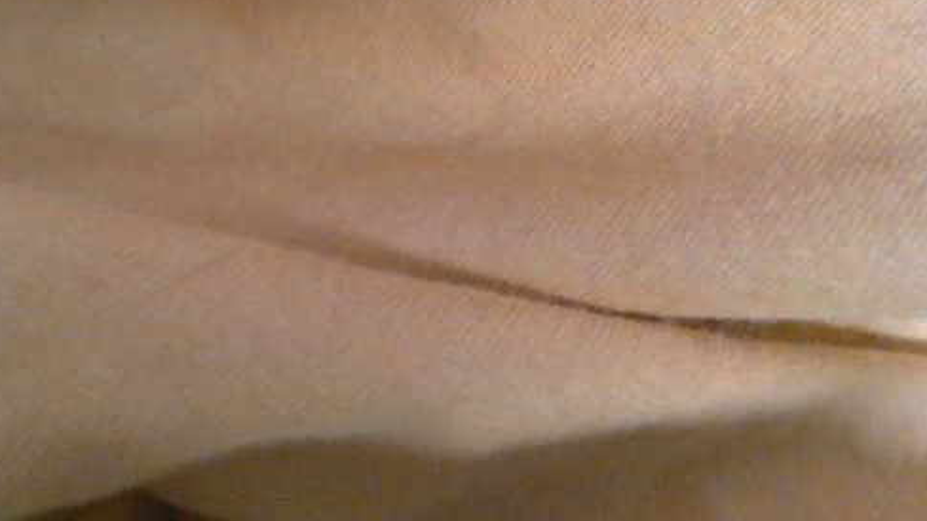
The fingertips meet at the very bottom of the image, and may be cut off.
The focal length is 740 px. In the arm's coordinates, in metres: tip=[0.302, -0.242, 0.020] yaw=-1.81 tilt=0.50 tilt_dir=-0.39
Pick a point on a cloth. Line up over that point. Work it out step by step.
Cloth: pixel (443, 183)
Where the gripper would land: (402, 504)
Gap right in the image ≈ 0.003 m
Gap up in the image ≈ 0.038 m
Image right, in the arm's axes = (cos(yaw), sin(yaw)) = (cos(-1.81), sin(-1.81)) = (-0.237, -0.972)
Image up, in the arm's axes = (-sin(yaw), cos(yaw)) = (0.972, -0.237)
Move = gap right * image right + gap up * image up = 0.003 * (-0.237, -0.972) + 0.038 * (0.972, -0.237) = (0.036, -0.012) m
New position = tip + move = (0.302, -0.242) + (0.036, -0.012) = (0.338, -0.254) m
Distance to move = sqrt(0.036^2 + (-0.012)^2) = 0.038 m
Lined up before the move (within 0.02 m)? 0.038 >= 0.02, so no
